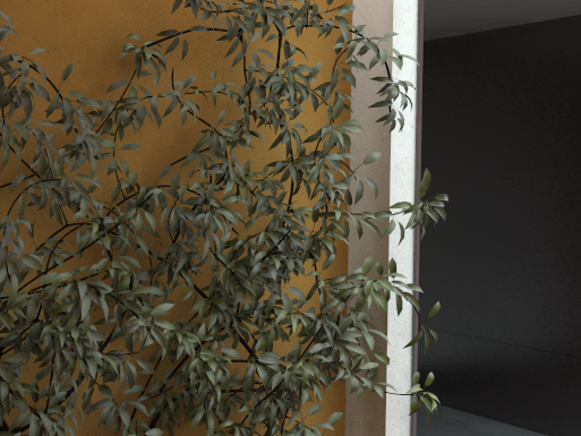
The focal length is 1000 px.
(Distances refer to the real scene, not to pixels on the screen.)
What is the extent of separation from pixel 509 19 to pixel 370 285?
4400 mm

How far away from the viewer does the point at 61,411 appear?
9.87 feet

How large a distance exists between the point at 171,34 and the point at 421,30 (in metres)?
0.97

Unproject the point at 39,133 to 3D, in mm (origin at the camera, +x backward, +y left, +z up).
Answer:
(-2909, 724, 246)

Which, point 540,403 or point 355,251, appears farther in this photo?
point 540,403

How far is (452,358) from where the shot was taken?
26.5 feet

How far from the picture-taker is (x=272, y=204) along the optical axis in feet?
12.0

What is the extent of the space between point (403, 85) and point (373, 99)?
264mm

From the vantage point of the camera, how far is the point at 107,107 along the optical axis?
3123 millimetres

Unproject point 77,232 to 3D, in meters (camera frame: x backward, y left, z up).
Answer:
(-3.07, 0.64, -0.04)

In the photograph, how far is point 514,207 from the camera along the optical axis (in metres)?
7.49

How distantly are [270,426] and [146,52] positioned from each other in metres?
1.27

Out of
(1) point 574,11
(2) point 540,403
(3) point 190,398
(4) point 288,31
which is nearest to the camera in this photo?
(3) point 190,398

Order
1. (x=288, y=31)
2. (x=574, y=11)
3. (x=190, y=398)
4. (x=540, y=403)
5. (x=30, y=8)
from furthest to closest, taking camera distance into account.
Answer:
1. (x=540, y=403)
2. (x=574, y=11)
3. (x=288, y=31)
4. (x=190, y=398)
5. (x=30, y=8)

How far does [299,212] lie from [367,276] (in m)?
0.48

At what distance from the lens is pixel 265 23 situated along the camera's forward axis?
3210 millimetres

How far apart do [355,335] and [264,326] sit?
0.32 m

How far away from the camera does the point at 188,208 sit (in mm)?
3209

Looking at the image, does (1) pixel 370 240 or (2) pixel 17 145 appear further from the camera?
(1) pixel 370 240

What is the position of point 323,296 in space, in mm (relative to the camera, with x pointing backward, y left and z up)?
(-3457, -113, -267)

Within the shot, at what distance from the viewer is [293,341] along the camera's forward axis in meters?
3.73

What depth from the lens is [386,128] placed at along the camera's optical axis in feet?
12.0

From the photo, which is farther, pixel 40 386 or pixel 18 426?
pixel 40 386
